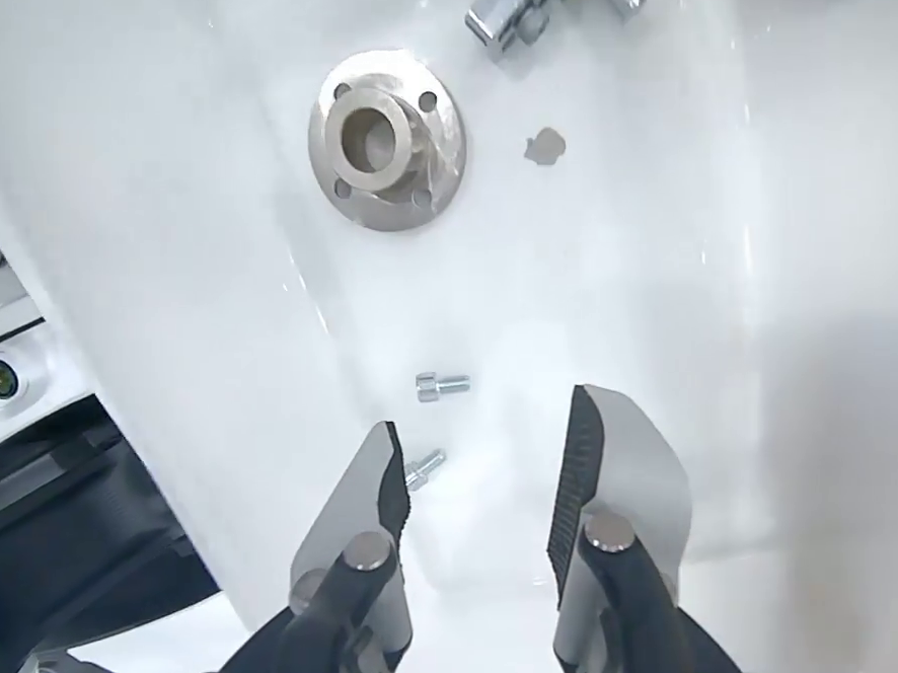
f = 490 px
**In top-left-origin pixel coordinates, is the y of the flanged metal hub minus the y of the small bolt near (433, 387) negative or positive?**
negative

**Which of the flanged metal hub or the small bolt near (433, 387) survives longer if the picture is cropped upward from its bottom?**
the flanged metal hub

